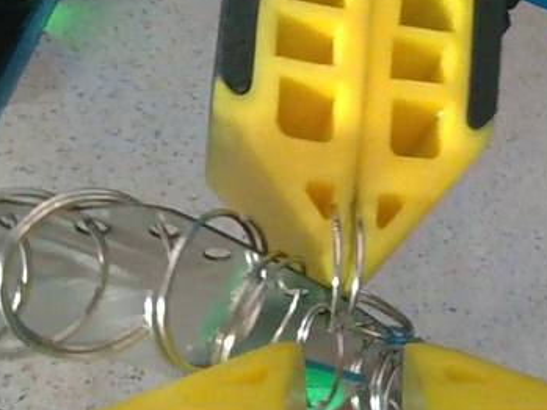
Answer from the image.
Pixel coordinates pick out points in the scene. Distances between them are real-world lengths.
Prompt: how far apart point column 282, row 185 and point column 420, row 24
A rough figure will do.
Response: Estimated: 4 cm.

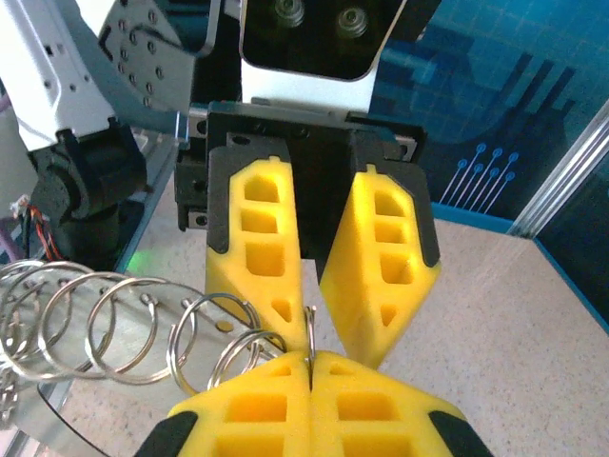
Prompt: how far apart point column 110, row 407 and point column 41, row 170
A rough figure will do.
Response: Estimated: 21 cm.

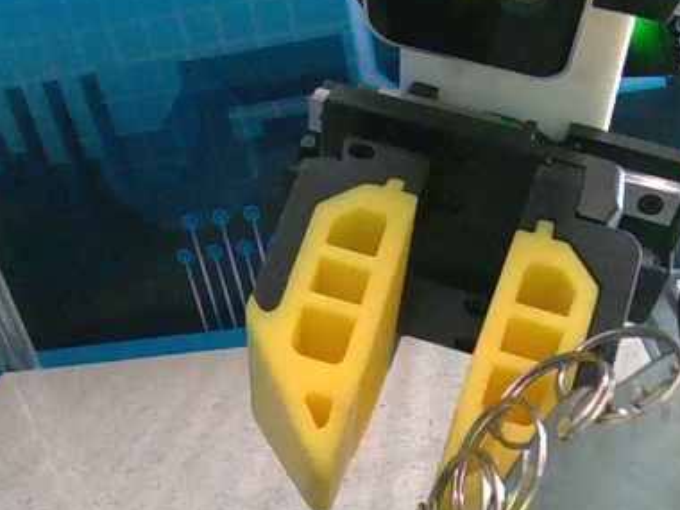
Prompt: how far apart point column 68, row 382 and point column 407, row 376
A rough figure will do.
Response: Estimated: 38 cm.

